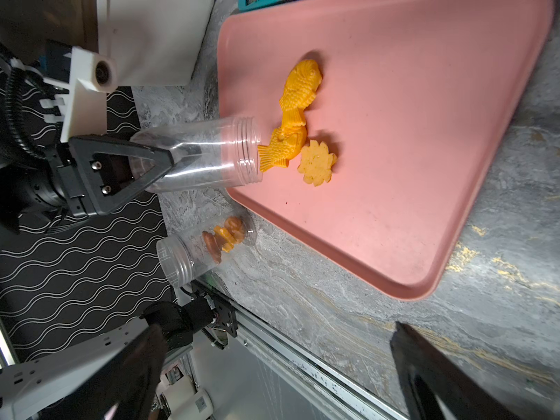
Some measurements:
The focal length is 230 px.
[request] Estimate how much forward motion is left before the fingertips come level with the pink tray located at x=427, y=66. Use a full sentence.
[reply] To be level with the pink tray located at x=427, y=66, the gripper must still advance 12.4 cm.
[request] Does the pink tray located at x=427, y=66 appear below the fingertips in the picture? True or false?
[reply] False.
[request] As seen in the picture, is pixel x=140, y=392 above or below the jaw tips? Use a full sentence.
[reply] Pixel x=140, y=392 appears below the jaw tips in the picture.
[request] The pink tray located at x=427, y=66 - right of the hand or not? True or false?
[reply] True
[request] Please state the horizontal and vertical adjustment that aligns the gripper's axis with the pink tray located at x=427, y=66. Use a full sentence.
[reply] Aligning the claw with the pink tray located at x=427, y=66 in the tool frame takes 10.1 cm to the right and 9.6 cm up.
